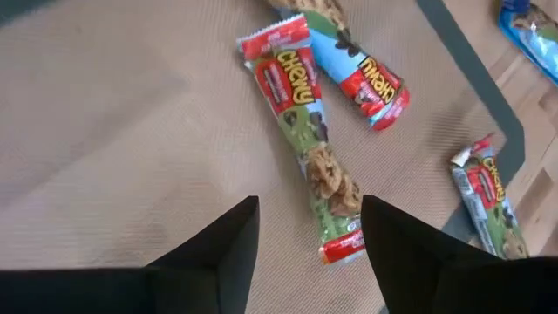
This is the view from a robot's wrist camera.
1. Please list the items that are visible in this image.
Several wrapped snack bars, two black gripper fingers, and a beige surface with a dark stripe are visible.
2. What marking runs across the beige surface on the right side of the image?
A dark greenish-grey stripe
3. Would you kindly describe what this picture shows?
The picture shows a black two-fingered gripper positioned over a colorful wrapped snack bar on a beige surface, with other wrapped bars lying nearby.
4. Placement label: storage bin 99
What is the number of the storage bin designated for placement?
Storage bin 99
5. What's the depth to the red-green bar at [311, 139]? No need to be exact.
15cm or so.
